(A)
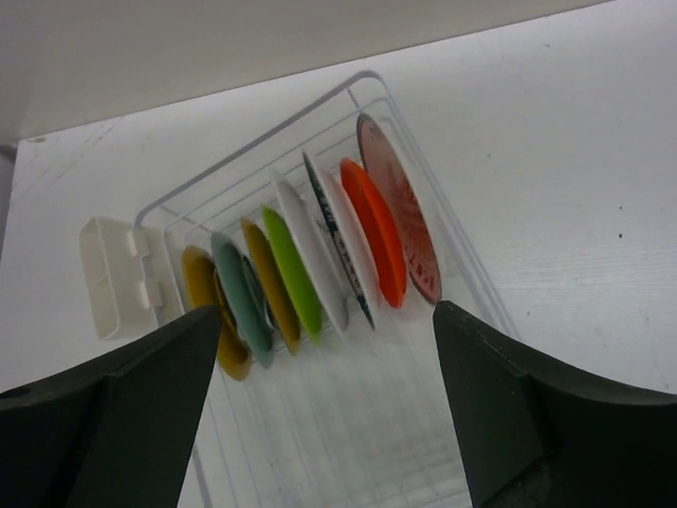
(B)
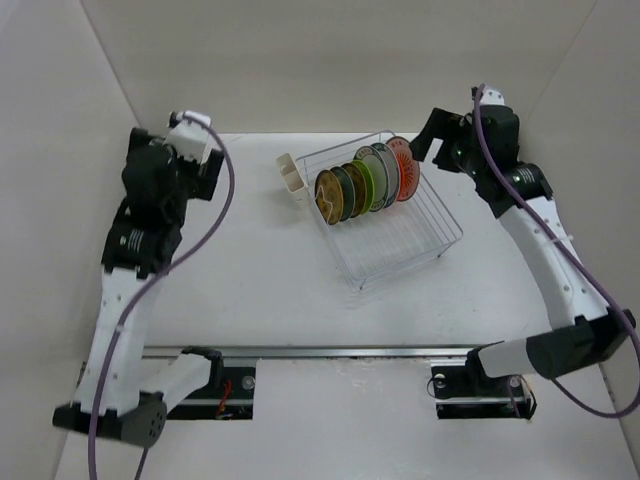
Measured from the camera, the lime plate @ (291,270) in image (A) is 34.9 cm away.
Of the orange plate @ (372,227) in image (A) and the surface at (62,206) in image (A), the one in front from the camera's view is the orange plate @ (372,227) in image (A).
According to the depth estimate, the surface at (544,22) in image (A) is 45.1 cm from the camera.
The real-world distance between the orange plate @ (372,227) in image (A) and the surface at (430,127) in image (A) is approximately 20.6 cm.
